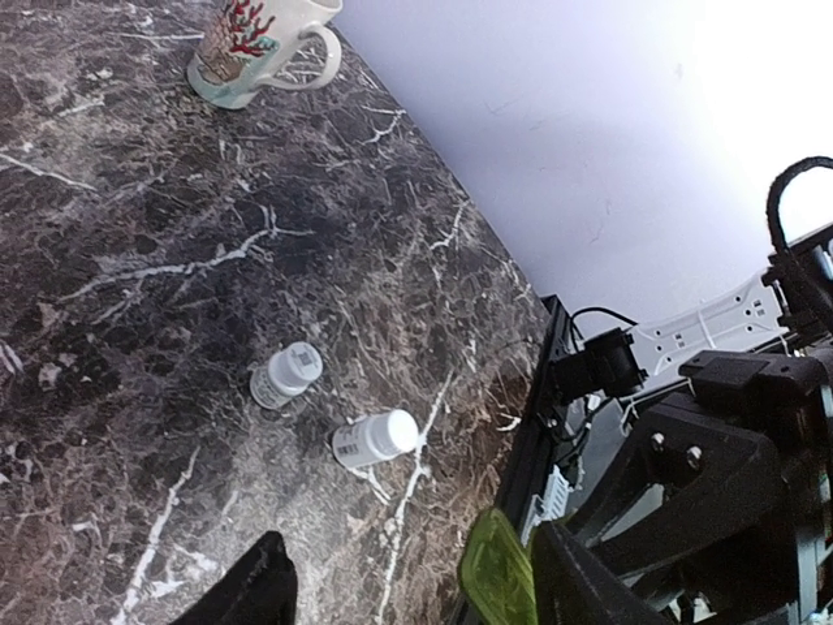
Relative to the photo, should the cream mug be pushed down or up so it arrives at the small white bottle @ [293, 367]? down
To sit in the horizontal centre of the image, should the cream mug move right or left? right
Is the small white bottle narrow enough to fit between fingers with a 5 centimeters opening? yes
